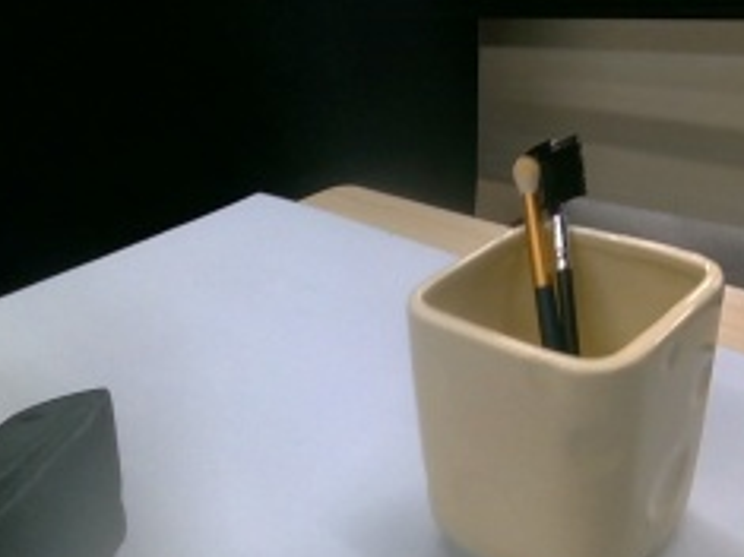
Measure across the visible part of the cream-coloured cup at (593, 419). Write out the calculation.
Actual size ≈ 9.7 cm
Edge pixels: (417, 389), (698, 438)
Apparent size = √((698 − 417)² + (438 − 389)²) = 285 px
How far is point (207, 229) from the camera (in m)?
0.61
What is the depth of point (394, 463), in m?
0.33
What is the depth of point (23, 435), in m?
0.08
